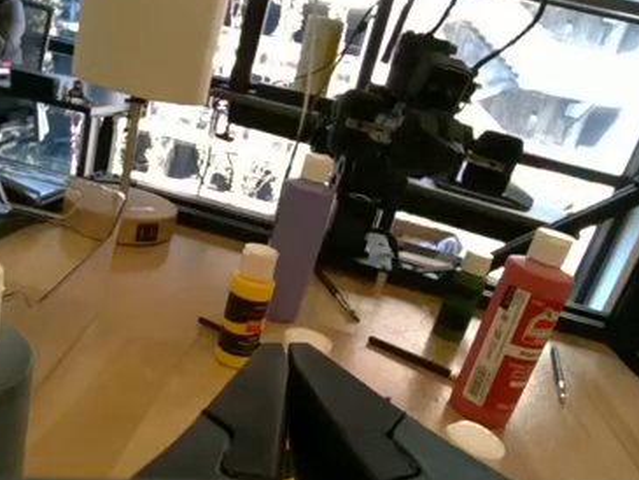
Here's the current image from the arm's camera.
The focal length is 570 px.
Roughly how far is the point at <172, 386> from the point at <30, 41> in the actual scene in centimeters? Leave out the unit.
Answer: 331.4
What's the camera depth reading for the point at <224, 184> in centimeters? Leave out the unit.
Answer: 334.2
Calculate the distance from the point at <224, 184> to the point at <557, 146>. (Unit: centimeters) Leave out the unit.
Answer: 188.4
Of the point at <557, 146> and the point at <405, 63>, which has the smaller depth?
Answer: point at <405, 63>
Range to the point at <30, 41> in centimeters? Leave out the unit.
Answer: 306.1
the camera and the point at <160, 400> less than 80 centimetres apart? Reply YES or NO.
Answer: YES
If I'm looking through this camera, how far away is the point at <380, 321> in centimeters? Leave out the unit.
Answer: 63.2
